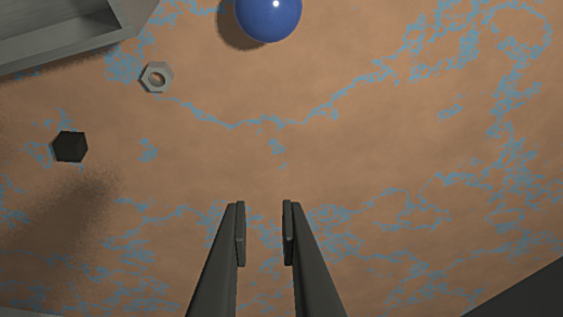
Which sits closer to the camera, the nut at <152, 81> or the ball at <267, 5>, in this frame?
The nearer to the camera, of the nut at <152, 81> and the ball at <267, 5>, is the ball.

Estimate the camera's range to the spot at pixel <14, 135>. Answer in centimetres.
The z-distance from the camera to the spot at pixel <14, 135> is 37.5 centimetres.

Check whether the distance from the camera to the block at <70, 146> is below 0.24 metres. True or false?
false

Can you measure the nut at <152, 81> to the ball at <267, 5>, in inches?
The vector from the nut at <152, 81> to the ball at <267, 5> has a length of 5.8 inches.

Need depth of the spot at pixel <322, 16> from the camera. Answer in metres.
In camera coordinates, the spot at pixel <322, 16> has a depth of 0.321 metres.

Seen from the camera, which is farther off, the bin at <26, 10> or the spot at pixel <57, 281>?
When the bin at <26, 10> and the spot at pixel <57, 281> are compared by camera distance, the farther is the spot at pixel <57, 281>.

